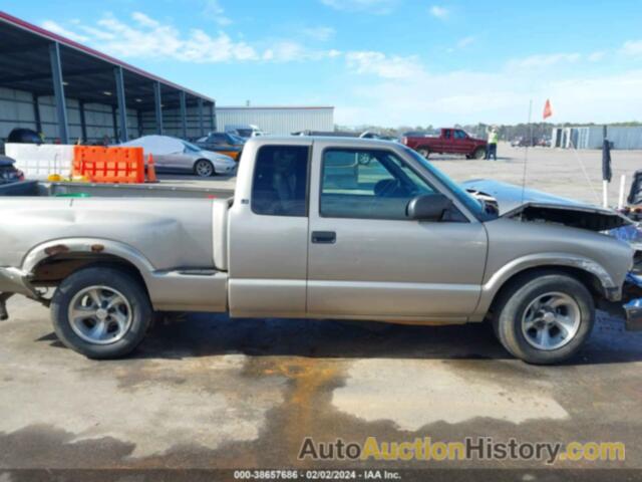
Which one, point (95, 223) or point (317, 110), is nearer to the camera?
point (95, 223)

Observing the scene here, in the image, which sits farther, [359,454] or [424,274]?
[424,274]

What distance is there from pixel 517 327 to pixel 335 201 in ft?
6.00

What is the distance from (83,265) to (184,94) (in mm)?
38564

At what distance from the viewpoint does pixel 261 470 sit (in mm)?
2604

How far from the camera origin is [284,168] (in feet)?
12.1

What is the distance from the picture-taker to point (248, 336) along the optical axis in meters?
4.38

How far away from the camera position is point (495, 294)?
3752mm

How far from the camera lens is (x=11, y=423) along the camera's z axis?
2.99 m

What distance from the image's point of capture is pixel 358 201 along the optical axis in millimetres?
3693

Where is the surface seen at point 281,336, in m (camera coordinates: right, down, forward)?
(-0.38, 0.92, 4.38)

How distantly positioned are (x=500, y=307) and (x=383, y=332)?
3.88ft

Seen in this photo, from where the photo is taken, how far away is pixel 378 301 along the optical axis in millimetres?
3699

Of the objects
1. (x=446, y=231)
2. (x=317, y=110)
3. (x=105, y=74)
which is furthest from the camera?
(x=317, y=110)

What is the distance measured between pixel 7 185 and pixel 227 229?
2.53m

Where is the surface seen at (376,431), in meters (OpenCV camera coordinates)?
(0.36, 1.24, 2.97)

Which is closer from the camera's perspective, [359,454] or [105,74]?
[359,454]

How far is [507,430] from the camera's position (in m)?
3.01

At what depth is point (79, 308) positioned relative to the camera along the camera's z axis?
3779 mm

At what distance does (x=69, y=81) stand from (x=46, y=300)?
3168 cm

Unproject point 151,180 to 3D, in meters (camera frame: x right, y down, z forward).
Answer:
(-5.92, -2.13, 15.91)

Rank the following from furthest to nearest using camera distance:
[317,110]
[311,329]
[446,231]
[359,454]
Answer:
[317,110] > [311,329] > [446,231] > [359,454]

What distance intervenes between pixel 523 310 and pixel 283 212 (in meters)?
2.11
